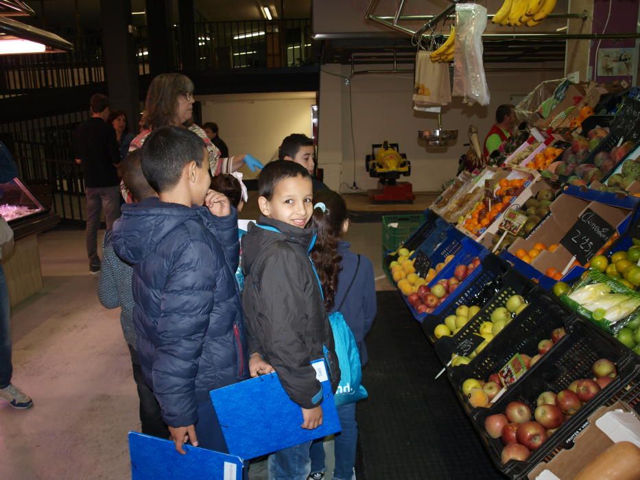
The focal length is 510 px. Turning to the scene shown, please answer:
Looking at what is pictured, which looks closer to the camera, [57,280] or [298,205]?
[298,205]

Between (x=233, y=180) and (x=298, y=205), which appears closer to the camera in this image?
(x=298, y=205)

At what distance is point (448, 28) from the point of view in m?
7.10

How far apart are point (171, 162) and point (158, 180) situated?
0.08 metres

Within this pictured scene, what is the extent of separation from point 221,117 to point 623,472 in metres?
14.4

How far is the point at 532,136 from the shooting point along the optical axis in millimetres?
4375

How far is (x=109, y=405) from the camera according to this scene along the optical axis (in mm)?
3289

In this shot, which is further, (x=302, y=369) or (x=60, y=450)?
(x=60, y=450)

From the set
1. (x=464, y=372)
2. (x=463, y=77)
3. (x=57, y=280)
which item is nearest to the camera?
(x=464, y=372)

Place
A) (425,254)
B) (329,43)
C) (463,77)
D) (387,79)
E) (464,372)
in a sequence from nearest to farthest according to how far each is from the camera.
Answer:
1. (464,372)
2. (463,77)
3. (425,254)
4. (329,43)
5. (387,79)

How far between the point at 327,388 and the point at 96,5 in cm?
1584

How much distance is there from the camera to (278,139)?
15008 mm

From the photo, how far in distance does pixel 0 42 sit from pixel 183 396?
9.38 ft

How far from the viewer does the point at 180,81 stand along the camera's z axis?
9.37 ft

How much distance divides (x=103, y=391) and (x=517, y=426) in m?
2.67

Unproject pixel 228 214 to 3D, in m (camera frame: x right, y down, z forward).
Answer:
(-0.37, -0.10, 2.04)

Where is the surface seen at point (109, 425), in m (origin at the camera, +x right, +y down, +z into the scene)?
(-1.28, 1.13, 3.08)

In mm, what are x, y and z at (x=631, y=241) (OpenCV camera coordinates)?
(1615, 9, 2631)

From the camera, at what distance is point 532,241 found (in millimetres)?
3232

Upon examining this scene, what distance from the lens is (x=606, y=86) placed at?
3.85 meters

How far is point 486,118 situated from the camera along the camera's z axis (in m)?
11.6

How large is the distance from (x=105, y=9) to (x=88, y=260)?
16.9 ft

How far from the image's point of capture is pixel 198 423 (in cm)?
190
